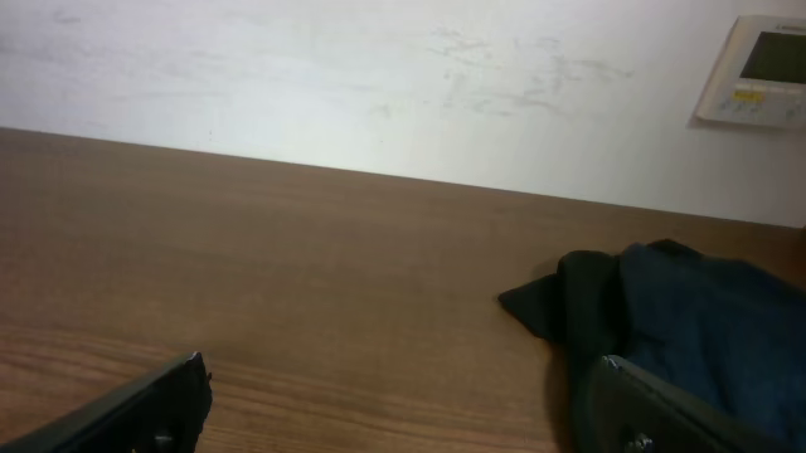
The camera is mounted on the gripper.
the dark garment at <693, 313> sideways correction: right 22.0 centimetres
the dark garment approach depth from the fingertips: 17.9 centimetres
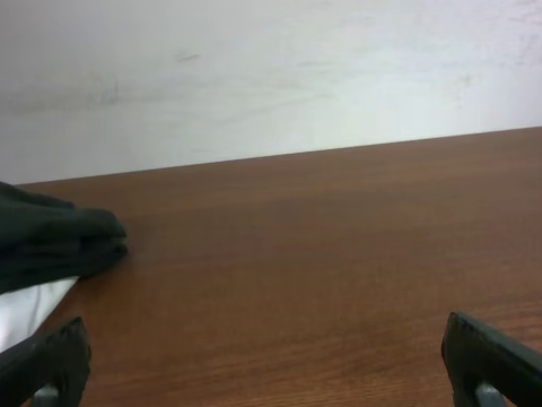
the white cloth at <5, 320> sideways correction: left 20.6 centimetres
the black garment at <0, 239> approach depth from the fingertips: 16.8 centimetres
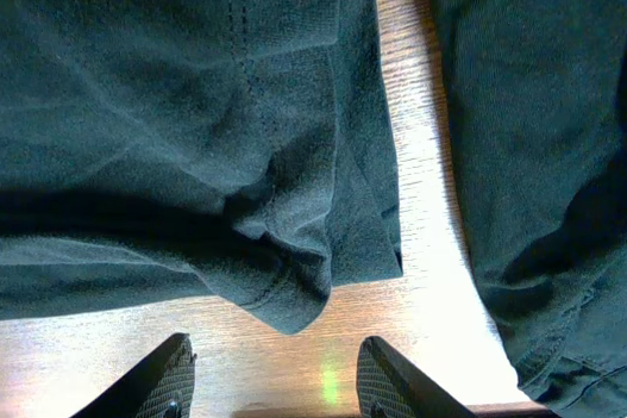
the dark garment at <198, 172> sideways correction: left 2.7 centimetres
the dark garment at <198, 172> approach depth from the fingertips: 5.5 centimetres
